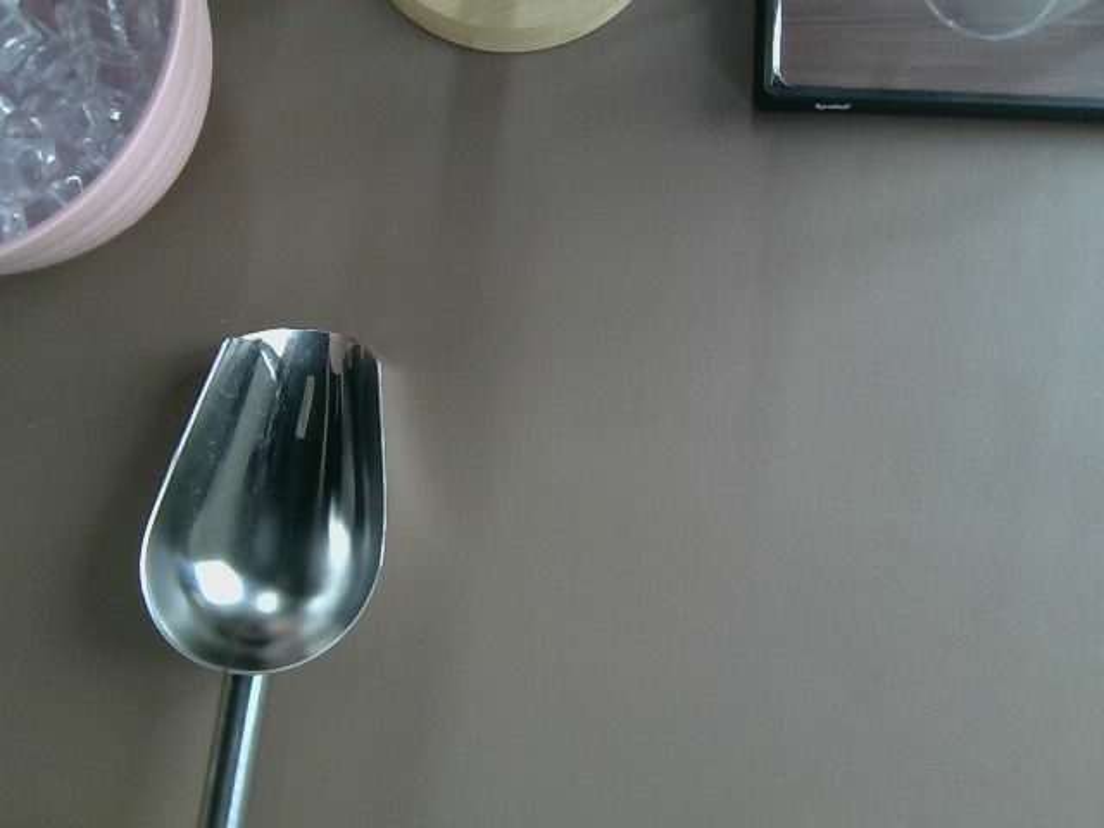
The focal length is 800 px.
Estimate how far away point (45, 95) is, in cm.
32.5
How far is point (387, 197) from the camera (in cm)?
37.5
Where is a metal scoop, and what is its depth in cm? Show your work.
Position in the image: (268, 501)
Opposite edges: (146, 532), (360, 615)
Span in pixels = √((360 − 146)² + (615 − 532)²) = 230 px
True span ≈ 9.6 cm
Distance = focal length × true span ÷ span in pixels = 800 × 9.6 ÷ 230 = 33.4 cm
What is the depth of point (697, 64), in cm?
37.9
